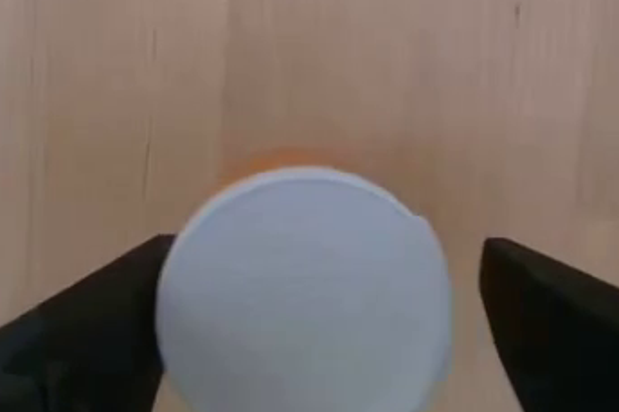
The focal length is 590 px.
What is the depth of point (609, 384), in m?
0.07
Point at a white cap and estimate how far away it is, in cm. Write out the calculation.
Location: (305, 308)
Edges: (157, 313), (450, 313)
Size in the image = 450 − 157 = 293 px
Physical size ≈ 4.4 cm
Depth = focal length × physical size ÷ size in the image = 590 × 4.4 ÷ 293 = 8.9 cm
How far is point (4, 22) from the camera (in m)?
0.14
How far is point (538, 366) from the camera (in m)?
0.09
